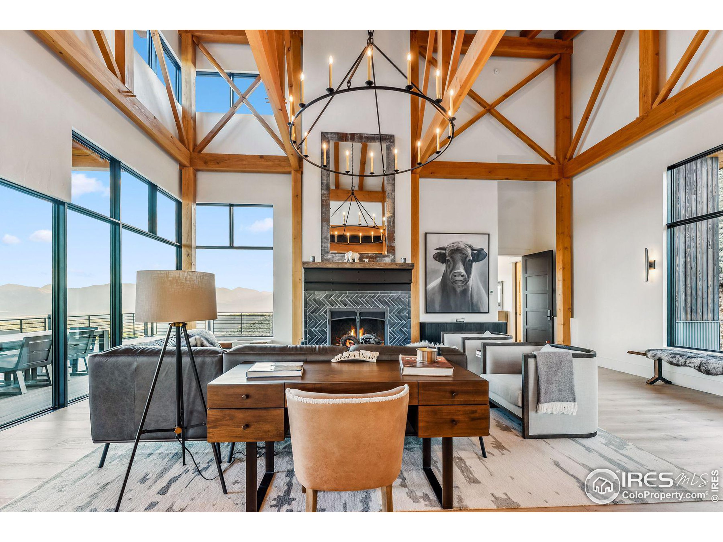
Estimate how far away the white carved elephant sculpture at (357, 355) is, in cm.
234.8
